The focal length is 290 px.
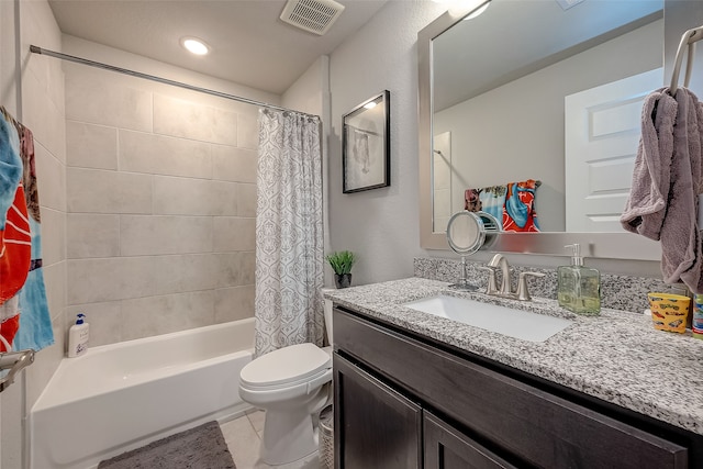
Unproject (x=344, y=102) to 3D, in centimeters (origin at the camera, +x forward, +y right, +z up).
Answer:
(195, -5, 89)

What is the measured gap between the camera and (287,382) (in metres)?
1.33

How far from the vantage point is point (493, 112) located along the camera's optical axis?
1136 millimetres

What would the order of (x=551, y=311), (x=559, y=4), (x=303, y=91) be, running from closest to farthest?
(x=551, y=311), (x=559, y=4), (x=303, y=91)

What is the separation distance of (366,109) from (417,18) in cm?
50

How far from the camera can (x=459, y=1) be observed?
48.5 inches

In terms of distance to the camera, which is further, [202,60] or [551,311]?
[202,60]

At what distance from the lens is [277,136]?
1892 mm

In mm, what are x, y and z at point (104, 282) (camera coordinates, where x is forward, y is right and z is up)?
(1968, -1678, -329)

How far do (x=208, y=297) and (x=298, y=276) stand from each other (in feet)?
3.12

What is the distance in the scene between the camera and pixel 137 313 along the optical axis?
207cm

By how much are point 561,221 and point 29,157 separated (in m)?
1.85

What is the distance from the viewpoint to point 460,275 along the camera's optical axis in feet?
3.97

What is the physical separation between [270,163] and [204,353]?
1.58 m

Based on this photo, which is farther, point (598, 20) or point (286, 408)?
point (286, 408)

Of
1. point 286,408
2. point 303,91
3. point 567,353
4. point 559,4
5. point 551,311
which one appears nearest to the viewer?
point 567,353

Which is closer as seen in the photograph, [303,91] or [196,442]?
[196,442]

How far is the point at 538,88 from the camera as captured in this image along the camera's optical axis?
3.34 ft

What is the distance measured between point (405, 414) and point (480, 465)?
21 cm

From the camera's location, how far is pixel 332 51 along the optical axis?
79.8 inches

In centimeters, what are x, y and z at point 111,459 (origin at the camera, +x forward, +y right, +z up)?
(147, -122, -115)

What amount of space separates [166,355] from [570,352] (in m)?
2.46

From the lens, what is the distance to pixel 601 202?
866mm
